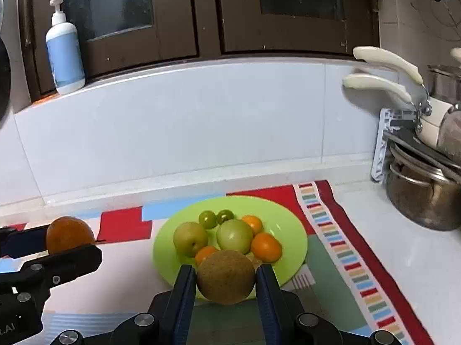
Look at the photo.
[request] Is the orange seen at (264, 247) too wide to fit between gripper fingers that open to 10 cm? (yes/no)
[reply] No.
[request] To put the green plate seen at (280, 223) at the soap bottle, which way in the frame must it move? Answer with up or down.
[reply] Up.
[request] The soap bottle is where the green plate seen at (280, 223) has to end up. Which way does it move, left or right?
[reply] Left.
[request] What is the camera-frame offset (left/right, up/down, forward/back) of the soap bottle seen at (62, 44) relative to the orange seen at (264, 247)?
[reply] 32.6 cm to the left, 32.6 cm up, 0.8 cm back.
